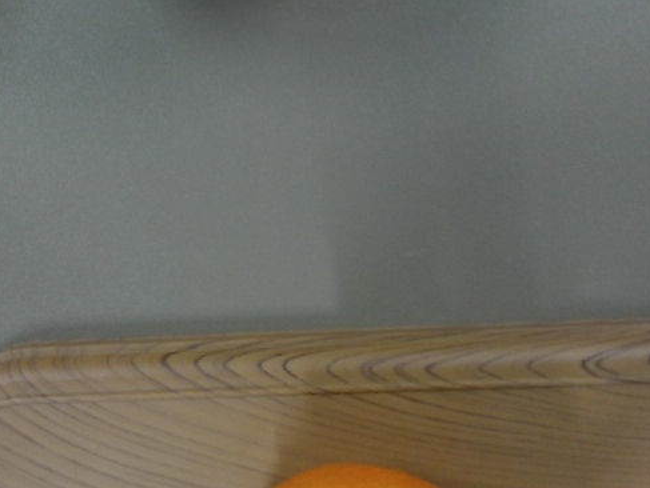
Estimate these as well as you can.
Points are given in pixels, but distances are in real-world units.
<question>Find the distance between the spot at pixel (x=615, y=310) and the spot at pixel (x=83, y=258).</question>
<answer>The distance is about 6.1 in.</answer>
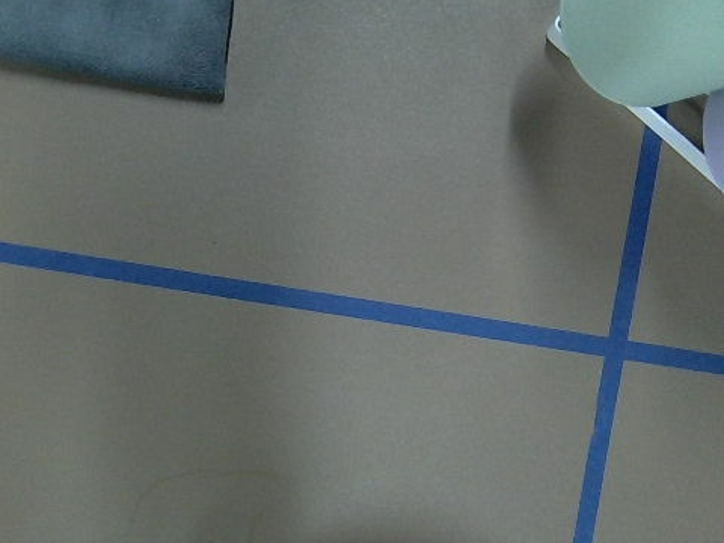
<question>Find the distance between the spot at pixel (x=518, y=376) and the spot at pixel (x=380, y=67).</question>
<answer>The distance is about 6.6 in.</answer>
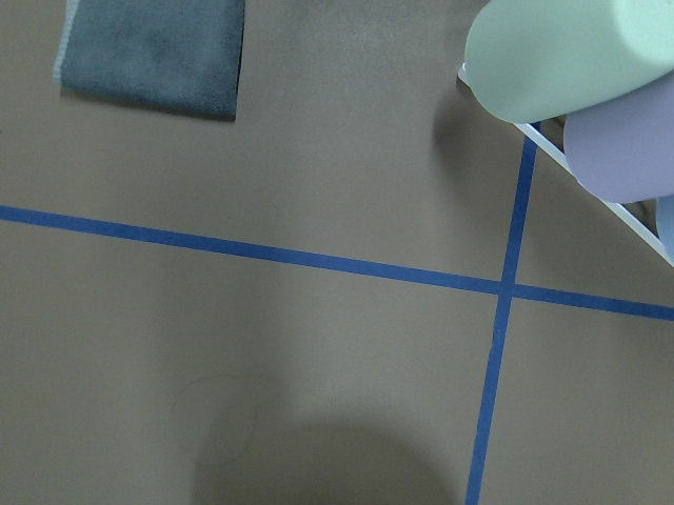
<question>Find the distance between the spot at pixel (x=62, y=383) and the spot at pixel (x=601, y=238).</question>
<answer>The distance is about 15.9 in.</answer>
